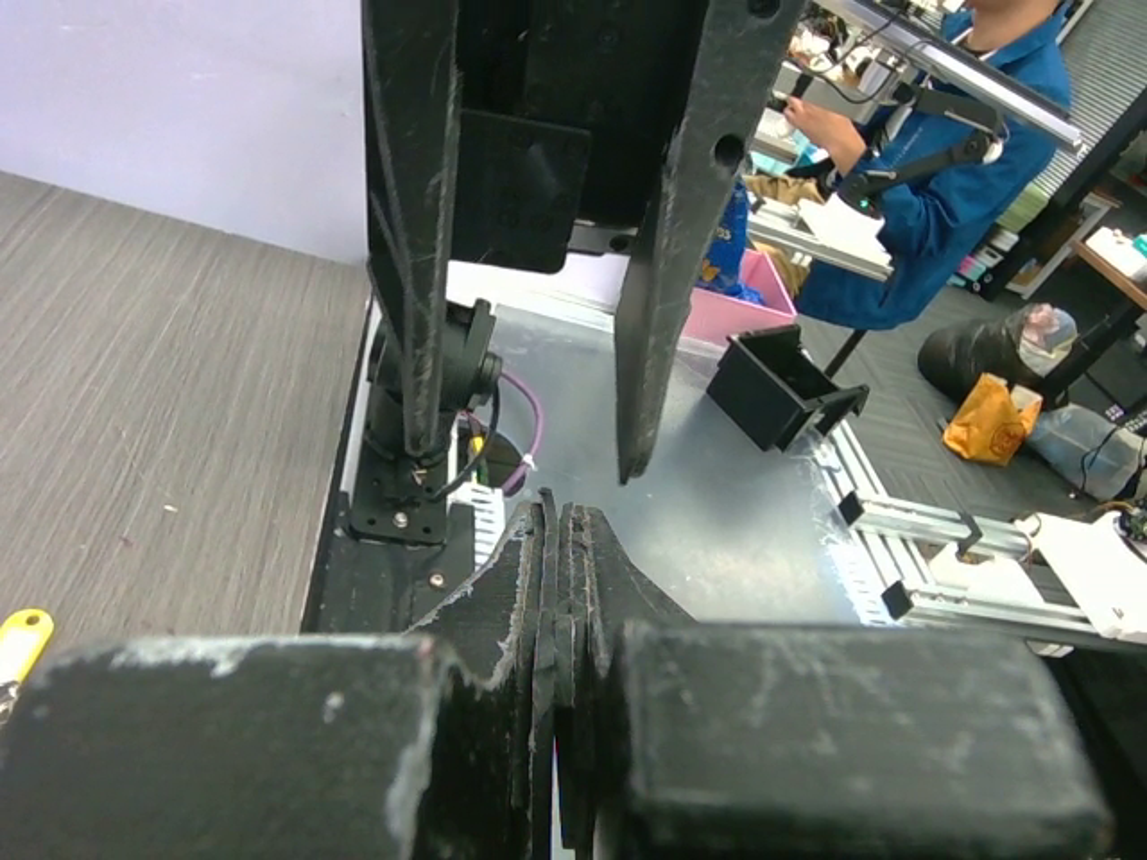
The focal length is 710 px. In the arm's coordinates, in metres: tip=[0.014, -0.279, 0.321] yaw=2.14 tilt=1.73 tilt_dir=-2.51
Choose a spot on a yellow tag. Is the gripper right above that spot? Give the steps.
Yellow tag: pixel (25, 635)
Where the gripper would land: below the picture
Offset right in the picture ~ -0.194 m
Offset up in the picture ~ 0.114 m
Picture right, in the arm's axes = (cos(yaw), sin(yaw)) = (cos(2.14), sin(2.14)) = (-0.539, 0.842)
Picture up, in the arm's axes = (-sin(yaw), cos(yaw)) = (-0.842, -0.539)
Move = offset right * picture right + offset up * picture up = -0.194 * (-0.539, 0.842) + 0.114 * (-0.842, -0.539) = (0.009, -0.225) m
Target = tip + move = (0.014, -0.279) + (0.009, -0.225) = (0.023, -0.504) m
Length of the move = sqrt(0.009**2 + (-0.225)**2) = 0.225 m
Lined up (within 0.02 m)? 0.225 >= 0.02, so no
